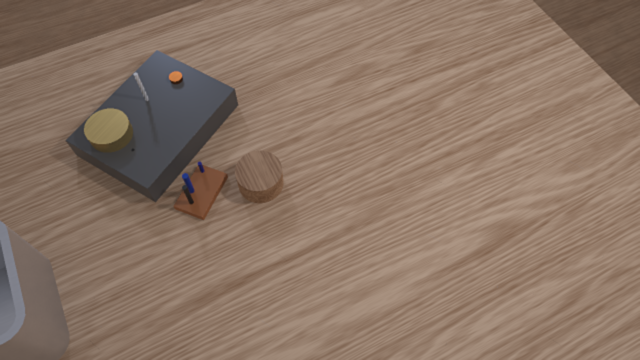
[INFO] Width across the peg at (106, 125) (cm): 5.2 centimeters
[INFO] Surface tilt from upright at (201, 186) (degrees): 90 deg
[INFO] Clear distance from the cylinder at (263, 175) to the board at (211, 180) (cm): 1.4 centimeters
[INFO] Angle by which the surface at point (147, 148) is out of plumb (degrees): 90 deg
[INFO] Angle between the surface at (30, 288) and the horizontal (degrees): 90 deg
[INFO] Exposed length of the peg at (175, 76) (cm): 0.6 centimeters
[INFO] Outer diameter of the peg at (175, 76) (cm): 1.7 centimeters
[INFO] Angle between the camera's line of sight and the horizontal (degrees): 61 deg
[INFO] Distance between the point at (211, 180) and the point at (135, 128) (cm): 11.5 centimeters
